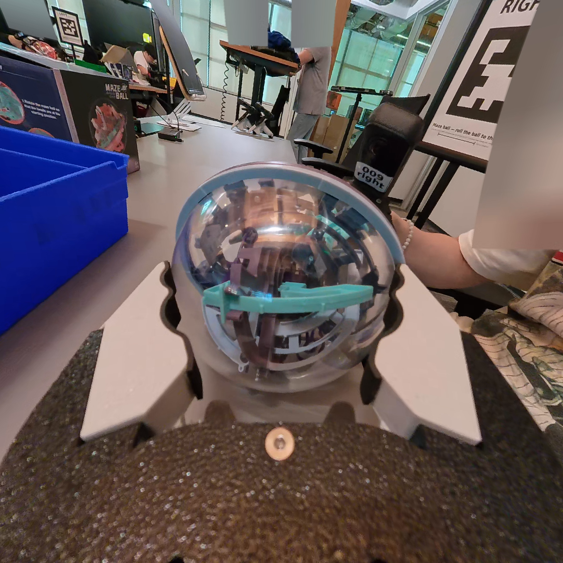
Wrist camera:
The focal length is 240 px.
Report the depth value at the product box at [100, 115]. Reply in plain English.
41.2 cm from the camera.
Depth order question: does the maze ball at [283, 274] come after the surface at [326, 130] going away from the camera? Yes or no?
No
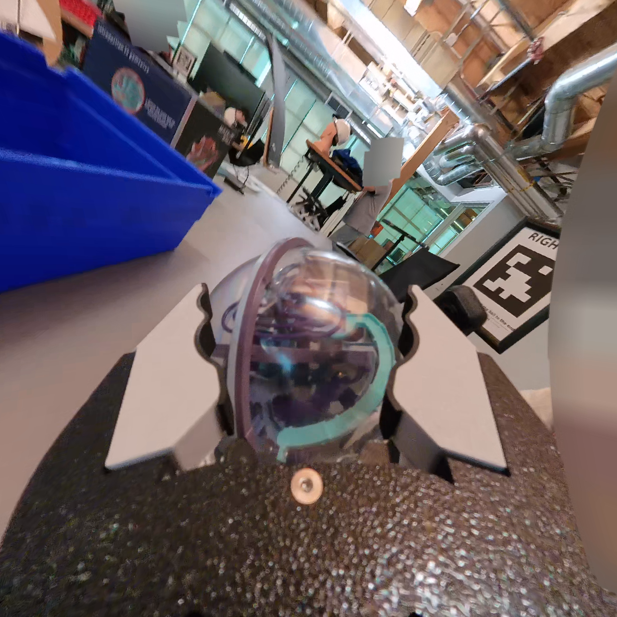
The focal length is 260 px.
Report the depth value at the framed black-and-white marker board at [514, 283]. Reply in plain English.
66.9 cm from the camera.
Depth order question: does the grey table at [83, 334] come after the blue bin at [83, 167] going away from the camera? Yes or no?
Yes
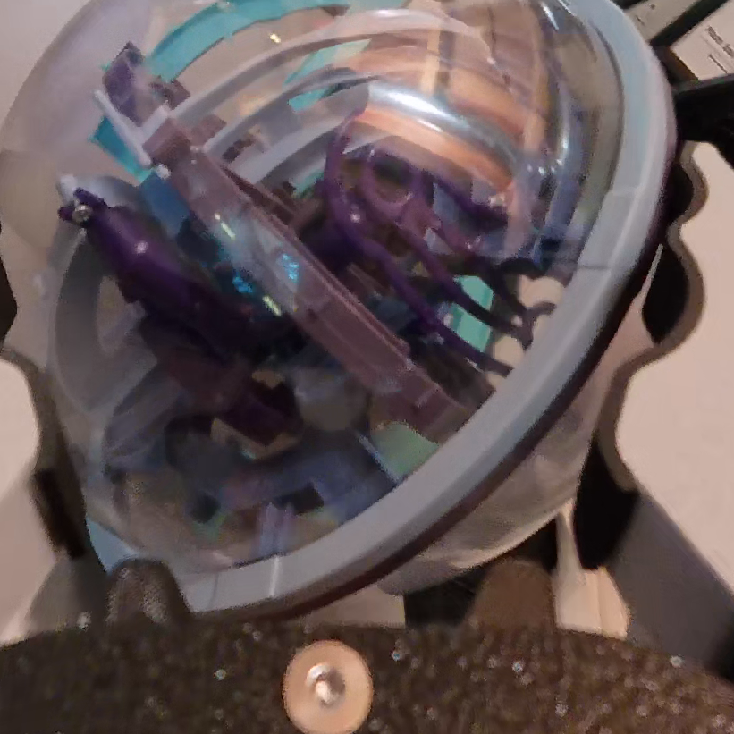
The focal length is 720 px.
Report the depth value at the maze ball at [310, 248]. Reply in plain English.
12.4 cm from the camera.
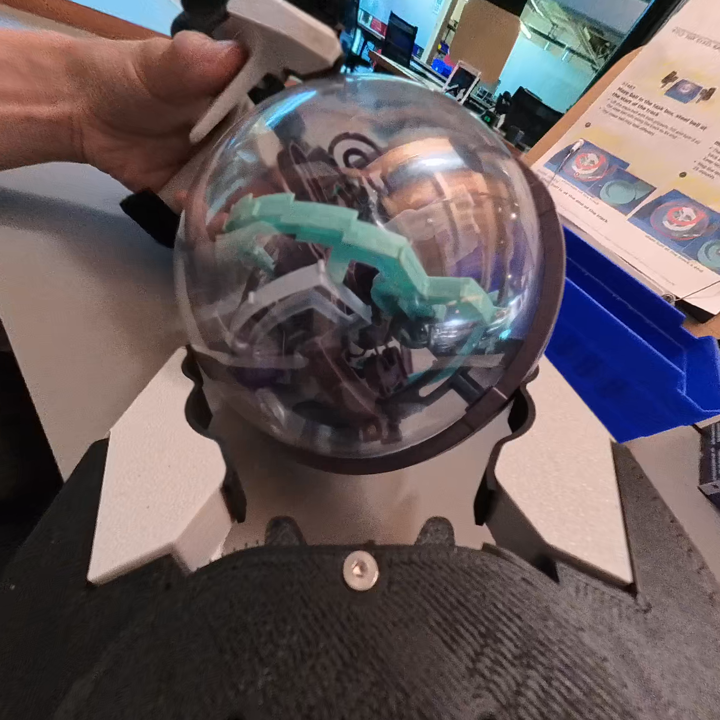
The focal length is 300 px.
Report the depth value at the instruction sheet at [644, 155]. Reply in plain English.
37.6 cm from the camera.
